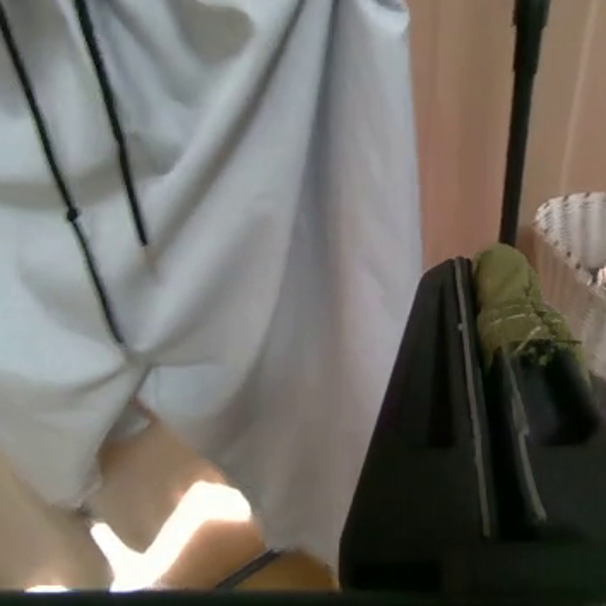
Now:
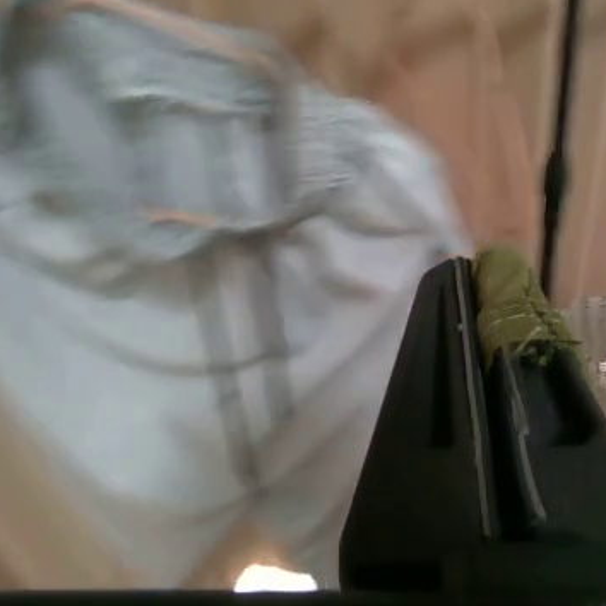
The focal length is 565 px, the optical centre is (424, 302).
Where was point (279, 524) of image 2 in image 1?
[180, 410]
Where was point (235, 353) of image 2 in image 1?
[70, 149]
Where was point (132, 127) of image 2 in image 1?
out of view
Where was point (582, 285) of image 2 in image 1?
[564, 189]
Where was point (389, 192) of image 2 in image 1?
out of view
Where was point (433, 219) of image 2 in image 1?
out of view
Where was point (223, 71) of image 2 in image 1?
out of view
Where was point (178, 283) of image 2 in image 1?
out of view
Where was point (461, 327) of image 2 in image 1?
on the gripper
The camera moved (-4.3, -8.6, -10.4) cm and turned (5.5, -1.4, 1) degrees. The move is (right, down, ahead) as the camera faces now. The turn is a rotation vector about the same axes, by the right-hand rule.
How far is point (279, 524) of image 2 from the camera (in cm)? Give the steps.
Same point in image 1: (180, 410)
Lens distortion: small
Without the rotation = (180, 410) rotated by (-5.5, 1.4, -1) degrees = (193, 470)
Shift in x = 193 - 279 = -86 px
Pixels from centre = 193 - 424 = -231 px
Depth = (focal length × move right - pixels from centre × move ahead) / shift = (565 × (-4.3) - (-231) × (-10.4)) / (-86) = (-2429.5 - 2402.4) / (-86) = -4831.9 / (-86) = 56.2 cm
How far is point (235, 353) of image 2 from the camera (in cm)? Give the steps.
Same point in image 1: (70, 149)
Lens distortion: small
Without the rotation = (70, 149) rotated by (-5.5, 1.4, -1) degrees = (94, 214)
Shift in x = 94 - 235 = -141 px
Pixels from centre = 94 - 424 = -330 px
Depth = (focal length × move right - pixels from centre × move ahead) / shift = (565 × (-4.3) - (-330) × (-10.4)) / (-141) = (-2429.5 - 3432) / (-141) = -5861.5 / (-141) = 41.6 cm
